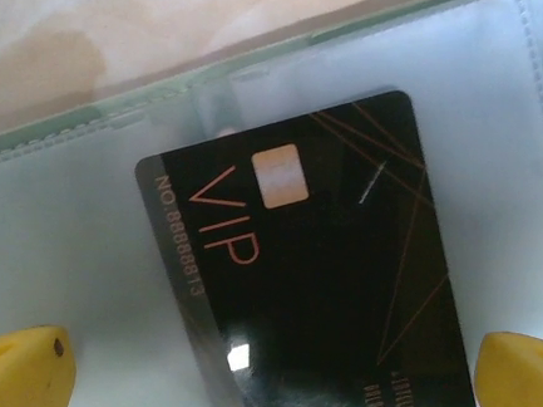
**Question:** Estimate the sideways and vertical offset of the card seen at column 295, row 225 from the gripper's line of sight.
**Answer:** Right by 0.4 centimetres / up by 2.1 centimetres.

